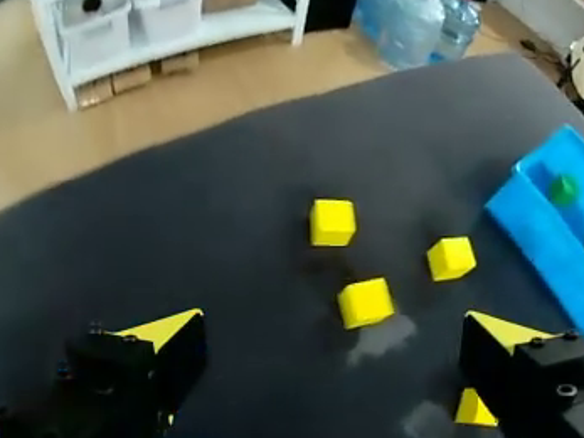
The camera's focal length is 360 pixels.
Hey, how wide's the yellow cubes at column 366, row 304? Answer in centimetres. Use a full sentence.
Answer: In reality, the yellow cubes at column 366, row 304 is 4.0cm wide.
